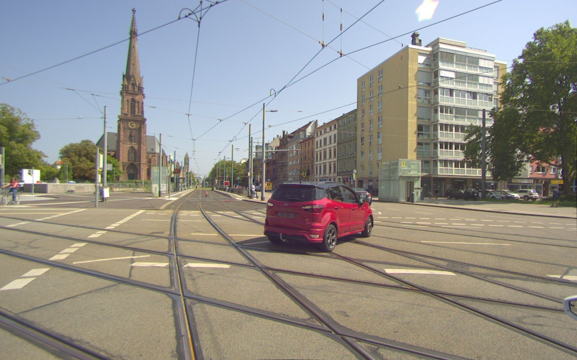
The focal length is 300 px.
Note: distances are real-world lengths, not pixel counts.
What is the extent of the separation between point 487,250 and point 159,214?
1367 centimetres

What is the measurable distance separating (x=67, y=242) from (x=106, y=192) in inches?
794

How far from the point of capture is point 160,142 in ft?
116

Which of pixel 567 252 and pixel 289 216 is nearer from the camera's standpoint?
pixel 289 216

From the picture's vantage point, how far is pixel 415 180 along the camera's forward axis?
101ft

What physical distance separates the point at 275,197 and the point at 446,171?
47.0m

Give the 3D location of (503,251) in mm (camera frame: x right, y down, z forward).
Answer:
(5020, 1582, 6983)

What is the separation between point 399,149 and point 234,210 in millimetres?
37521

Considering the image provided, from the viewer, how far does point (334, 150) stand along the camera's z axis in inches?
2756

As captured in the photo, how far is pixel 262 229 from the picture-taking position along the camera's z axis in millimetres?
6599

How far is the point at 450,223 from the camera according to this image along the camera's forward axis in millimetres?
11912

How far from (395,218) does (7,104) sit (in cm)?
10320

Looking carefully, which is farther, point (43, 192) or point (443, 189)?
point (443, 189)

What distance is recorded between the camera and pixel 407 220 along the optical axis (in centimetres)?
1283

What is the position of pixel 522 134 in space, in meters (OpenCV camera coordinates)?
(30.54, -6.01, 38.97)

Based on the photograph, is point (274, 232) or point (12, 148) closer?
point (274, 232)

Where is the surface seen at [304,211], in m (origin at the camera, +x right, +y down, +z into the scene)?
(0.30, 0.60, 6.35)

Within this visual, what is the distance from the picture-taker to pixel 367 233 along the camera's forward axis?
9.23 m

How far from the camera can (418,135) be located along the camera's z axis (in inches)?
1836

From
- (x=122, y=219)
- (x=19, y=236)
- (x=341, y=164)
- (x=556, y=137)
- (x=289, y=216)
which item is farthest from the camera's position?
(x=341, y=164)

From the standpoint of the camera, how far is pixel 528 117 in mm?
33788

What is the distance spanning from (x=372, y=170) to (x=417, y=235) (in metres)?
46.8

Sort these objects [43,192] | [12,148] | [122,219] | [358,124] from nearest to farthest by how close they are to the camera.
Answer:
1. [122,219]
2. [43,192]
3. [358,124]
4. [12,148]
